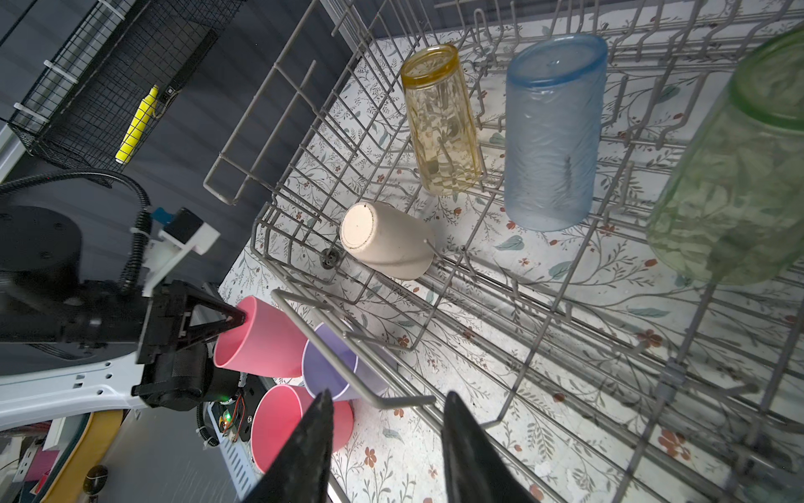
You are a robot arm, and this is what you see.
Is the pink cup @ (261, 348) neither right of the centre nor in the exact middle of the photo?
=> yes
In which direction, leftward or rightward from the camera, would a sideways sweep of the beige cup @ (383, 236) bring it into contact with the pink cup @ (261, 348)?
=> leftward
